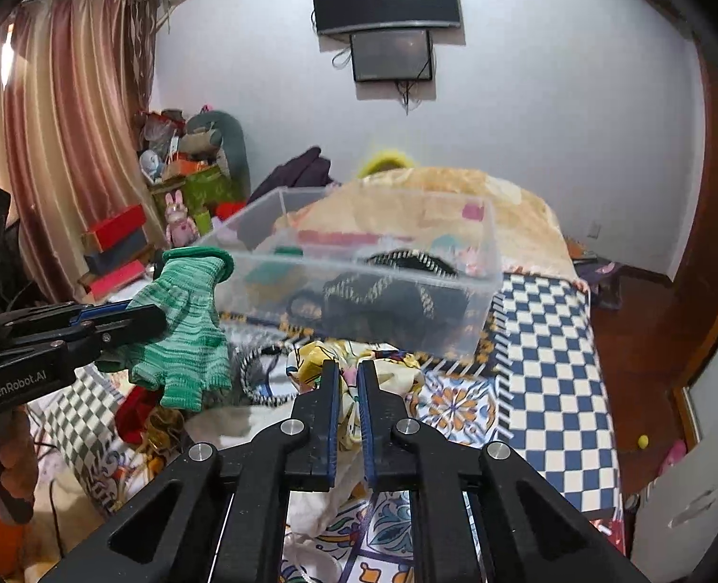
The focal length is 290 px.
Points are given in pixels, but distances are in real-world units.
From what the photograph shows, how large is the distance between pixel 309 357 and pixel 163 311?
0.093 metres

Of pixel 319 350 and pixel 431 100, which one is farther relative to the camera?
pixel 431 100

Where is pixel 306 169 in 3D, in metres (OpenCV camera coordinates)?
(-0.179, -0.428, 0.953)

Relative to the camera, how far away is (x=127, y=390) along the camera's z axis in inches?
7.85

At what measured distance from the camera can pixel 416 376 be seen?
14.7 cm

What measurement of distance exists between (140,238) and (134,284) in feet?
1.194

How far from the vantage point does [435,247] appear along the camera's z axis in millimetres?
319

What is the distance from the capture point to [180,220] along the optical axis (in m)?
0.981

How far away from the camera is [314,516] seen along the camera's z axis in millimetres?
113

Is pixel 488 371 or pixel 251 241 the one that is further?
pixel 251 241

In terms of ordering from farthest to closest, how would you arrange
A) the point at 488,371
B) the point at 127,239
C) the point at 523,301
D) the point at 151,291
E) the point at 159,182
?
1. the point at 159,182
2. the point at 127,239
3. the point at 523,301
4. the point at 488,371
5. the point at 151,291

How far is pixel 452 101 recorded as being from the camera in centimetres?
121.0

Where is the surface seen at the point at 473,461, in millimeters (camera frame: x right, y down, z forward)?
(30, 44, 63)

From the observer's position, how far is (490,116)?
1195 millimetres

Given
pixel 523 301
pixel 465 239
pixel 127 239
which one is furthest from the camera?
pixel 127 239

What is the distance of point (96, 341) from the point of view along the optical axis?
0.100 metres

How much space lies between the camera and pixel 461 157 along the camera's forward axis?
1.376 metres

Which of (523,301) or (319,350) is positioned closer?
(319,350)

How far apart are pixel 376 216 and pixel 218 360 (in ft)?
0.789

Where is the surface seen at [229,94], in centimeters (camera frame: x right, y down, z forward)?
(-79.8, -126.2, 141.4)

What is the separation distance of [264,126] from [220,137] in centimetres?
28.1

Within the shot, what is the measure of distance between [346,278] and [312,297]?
3.9 cm

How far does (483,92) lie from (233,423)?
162.4cm
